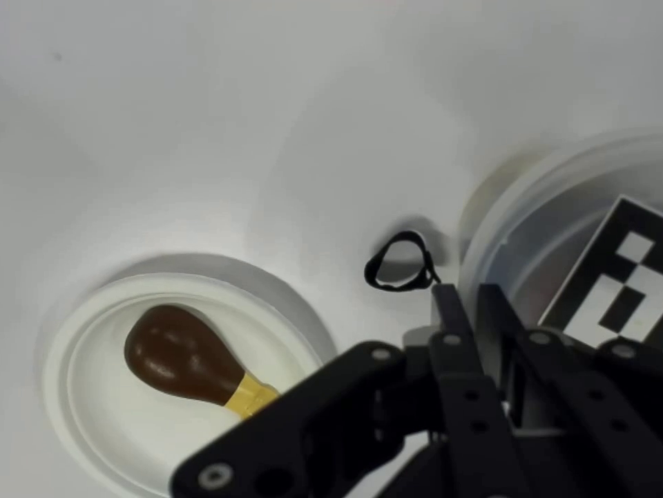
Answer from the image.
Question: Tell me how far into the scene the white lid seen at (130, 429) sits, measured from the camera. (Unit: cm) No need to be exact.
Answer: about 29cm

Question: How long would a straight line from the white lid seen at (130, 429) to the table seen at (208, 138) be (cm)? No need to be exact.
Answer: about 17cm

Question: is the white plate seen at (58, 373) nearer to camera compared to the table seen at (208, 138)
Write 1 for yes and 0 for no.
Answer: 0

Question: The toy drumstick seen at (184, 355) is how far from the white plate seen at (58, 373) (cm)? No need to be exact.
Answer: about 7cm

